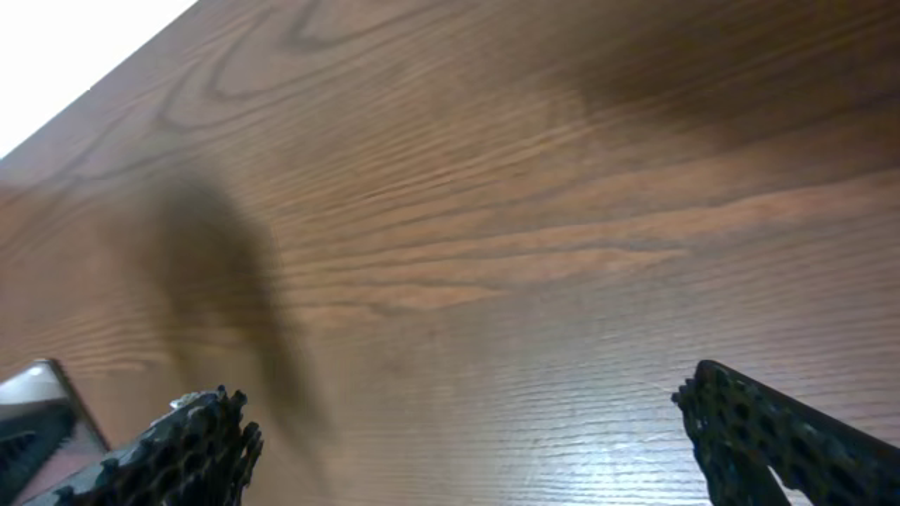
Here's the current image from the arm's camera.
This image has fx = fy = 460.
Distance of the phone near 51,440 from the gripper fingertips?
Approximately 10.6 inches
